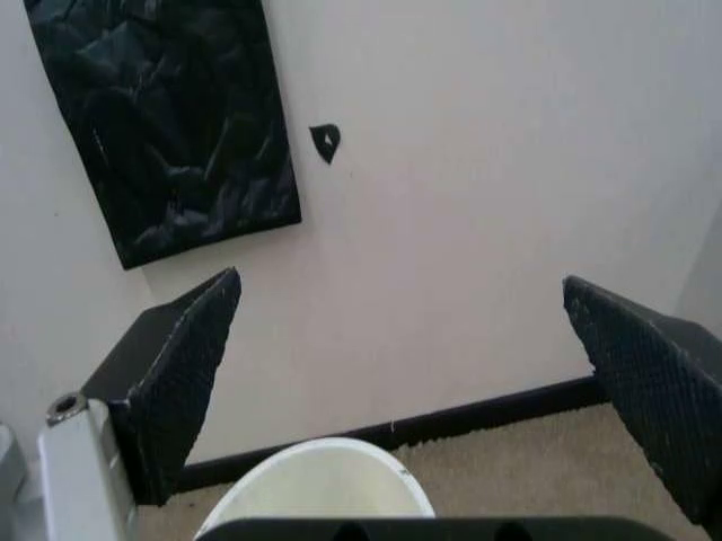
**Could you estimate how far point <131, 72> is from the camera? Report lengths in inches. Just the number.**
19.6

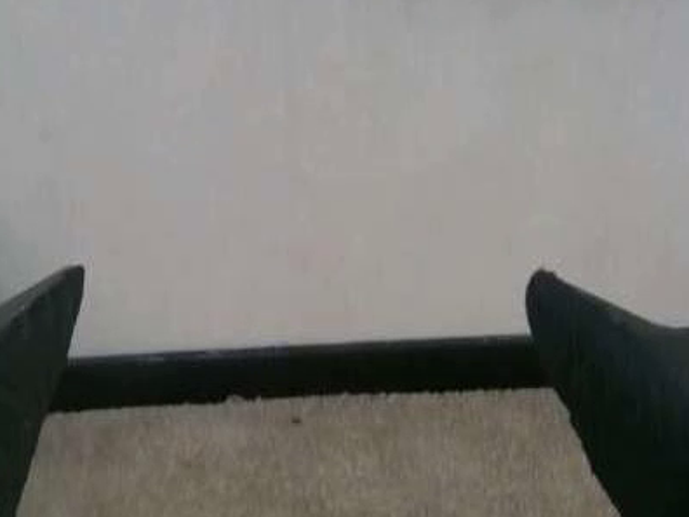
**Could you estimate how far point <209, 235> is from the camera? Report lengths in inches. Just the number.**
21.6

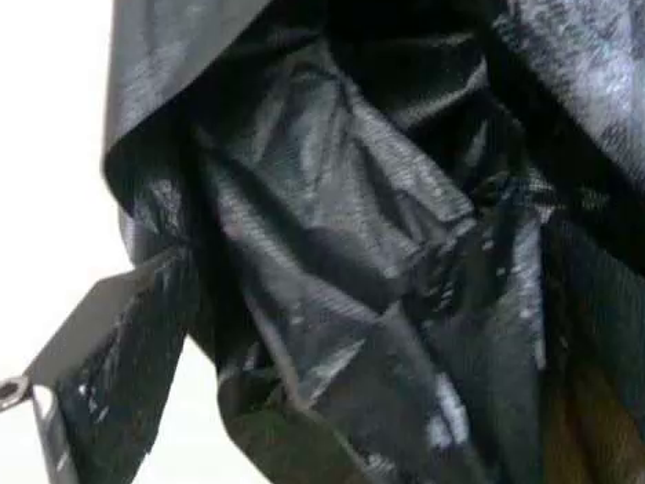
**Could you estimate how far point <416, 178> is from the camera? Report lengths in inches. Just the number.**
4.9

